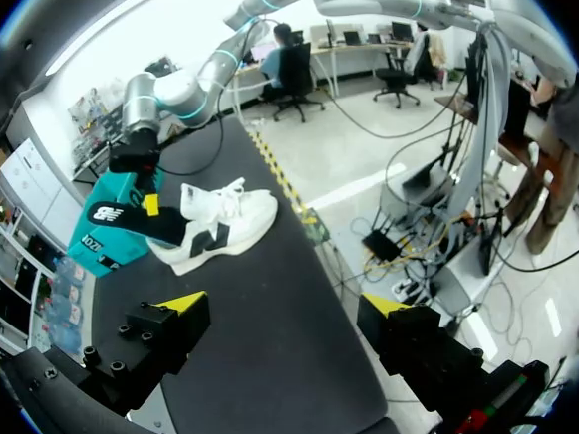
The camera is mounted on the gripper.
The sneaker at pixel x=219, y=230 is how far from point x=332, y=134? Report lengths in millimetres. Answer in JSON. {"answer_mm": 1948}
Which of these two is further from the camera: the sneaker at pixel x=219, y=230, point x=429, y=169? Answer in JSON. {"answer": "point x=429, y=169"}
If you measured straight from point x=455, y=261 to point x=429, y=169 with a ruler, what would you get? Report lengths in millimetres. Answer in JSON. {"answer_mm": 472}
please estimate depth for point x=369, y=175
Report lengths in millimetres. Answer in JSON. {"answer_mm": 1570}
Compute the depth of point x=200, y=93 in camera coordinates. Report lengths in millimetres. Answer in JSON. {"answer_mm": 417}
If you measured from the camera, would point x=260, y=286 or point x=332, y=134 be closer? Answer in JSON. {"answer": "point x=260, y=286"}
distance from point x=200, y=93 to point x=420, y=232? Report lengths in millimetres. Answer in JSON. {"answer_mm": 1153}
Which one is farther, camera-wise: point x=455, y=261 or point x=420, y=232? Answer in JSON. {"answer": "point x=420, y=232"}
